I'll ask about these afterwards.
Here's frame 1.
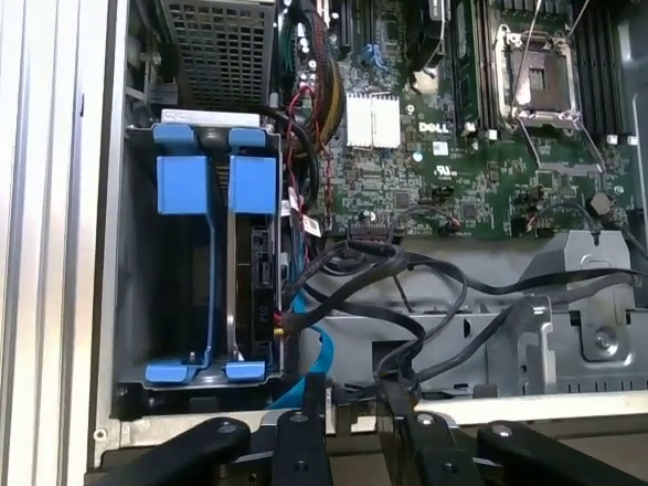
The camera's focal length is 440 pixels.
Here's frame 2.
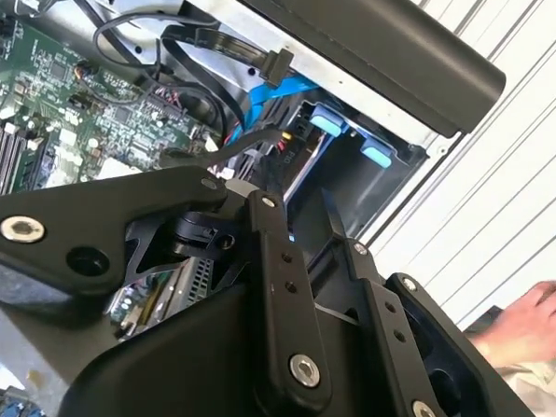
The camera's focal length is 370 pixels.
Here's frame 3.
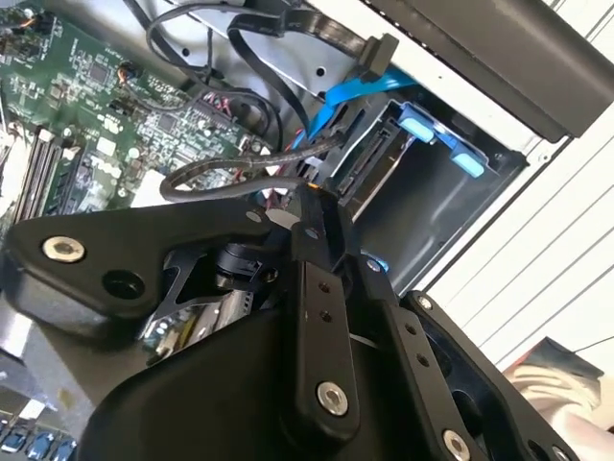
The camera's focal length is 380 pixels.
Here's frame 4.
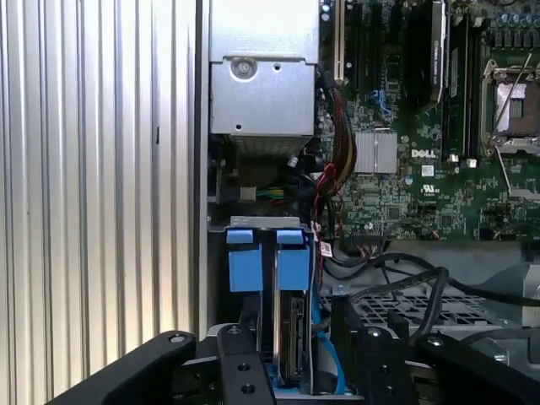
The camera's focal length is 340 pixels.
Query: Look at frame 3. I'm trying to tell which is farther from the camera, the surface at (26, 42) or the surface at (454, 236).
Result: The surface at (26, 42)
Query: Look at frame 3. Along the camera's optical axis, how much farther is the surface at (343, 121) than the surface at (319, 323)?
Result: 4.9in
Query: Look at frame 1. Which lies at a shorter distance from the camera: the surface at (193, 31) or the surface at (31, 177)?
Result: The surface at (193, 31)
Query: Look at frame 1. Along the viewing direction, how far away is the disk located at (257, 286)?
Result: 7.6in
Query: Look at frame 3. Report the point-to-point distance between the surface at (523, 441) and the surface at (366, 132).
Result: 5.4in
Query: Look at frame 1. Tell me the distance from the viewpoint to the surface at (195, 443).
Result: 3.9in
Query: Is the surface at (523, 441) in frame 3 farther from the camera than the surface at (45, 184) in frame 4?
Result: No
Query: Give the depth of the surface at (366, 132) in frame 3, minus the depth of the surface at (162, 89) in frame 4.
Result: -7.2in
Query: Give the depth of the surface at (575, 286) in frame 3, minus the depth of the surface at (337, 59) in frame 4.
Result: 2.8in
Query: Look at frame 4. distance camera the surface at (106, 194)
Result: 14.0in
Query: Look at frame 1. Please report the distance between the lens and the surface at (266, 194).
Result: 7.8in
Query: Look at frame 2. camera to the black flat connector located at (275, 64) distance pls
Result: 5.6in
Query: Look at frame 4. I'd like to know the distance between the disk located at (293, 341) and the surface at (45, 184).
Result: 12.1in
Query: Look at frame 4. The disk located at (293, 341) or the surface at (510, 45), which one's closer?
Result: The disk located at (293, 341)
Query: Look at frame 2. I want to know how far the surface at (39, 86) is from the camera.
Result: 12.3in
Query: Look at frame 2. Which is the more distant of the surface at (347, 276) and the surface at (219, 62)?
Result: The surface at (219, 62)
